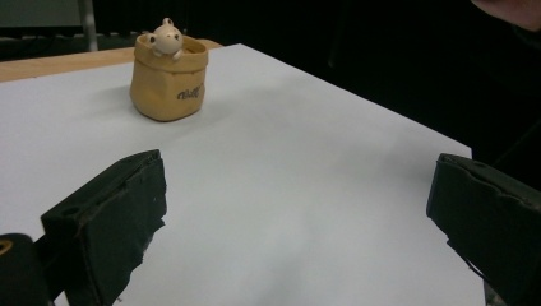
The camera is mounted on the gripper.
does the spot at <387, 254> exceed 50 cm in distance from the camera Nope.
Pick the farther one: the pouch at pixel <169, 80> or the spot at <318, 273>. The pouch at pixel <169, 80>.
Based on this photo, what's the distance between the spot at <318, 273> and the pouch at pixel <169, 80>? 23.3 cm.
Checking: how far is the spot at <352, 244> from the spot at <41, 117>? 31.8 cm.
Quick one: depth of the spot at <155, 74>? 28.4 cm.
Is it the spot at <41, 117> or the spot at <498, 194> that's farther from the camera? The spot at <41, 117>.
